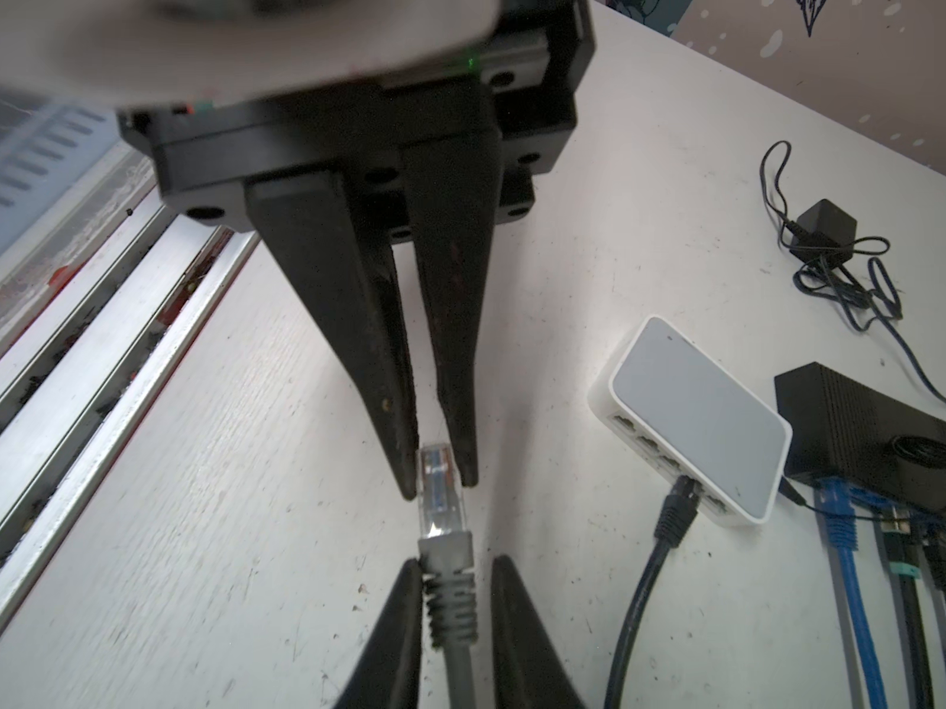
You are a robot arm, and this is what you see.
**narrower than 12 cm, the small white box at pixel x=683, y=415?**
yes

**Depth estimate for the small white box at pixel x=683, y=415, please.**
216 mm

